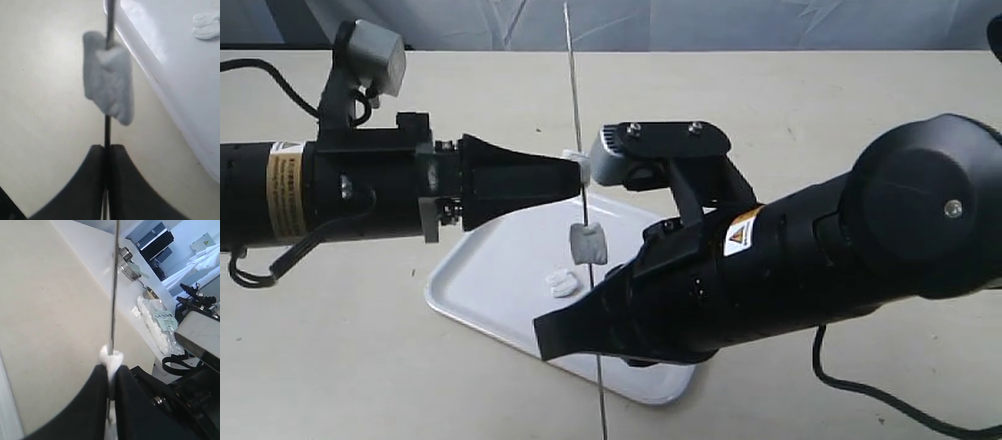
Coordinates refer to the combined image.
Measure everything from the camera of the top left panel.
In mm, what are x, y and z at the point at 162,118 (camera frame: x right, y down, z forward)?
(51, 8, 251)

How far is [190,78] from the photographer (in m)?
0.243

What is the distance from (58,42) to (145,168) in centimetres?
18.5

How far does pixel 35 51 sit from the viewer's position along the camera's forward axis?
1.092 ft

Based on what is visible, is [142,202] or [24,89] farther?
[24,89]

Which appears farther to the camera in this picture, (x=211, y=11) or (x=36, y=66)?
(x=36, y=66)

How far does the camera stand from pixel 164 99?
0.826ft

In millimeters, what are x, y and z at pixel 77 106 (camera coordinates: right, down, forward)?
(-37, -4, 294)

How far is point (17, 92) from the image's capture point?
336 millimetres

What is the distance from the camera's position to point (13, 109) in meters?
0.335

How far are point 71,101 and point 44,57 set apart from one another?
0.074 metres

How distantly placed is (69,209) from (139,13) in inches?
9.78

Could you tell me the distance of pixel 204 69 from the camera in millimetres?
239

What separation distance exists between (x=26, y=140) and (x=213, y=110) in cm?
21.7

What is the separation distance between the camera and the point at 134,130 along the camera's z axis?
0.857 feet

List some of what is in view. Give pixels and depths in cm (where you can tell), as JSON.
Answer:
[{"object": "tray", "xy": [213, 96], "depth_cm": 23.3}, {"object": "skewer", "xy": [108, 130]}]

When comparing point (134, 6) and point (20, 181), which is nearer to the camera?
point (134, 6)

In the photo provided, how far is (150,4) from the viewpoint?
0.271 meters
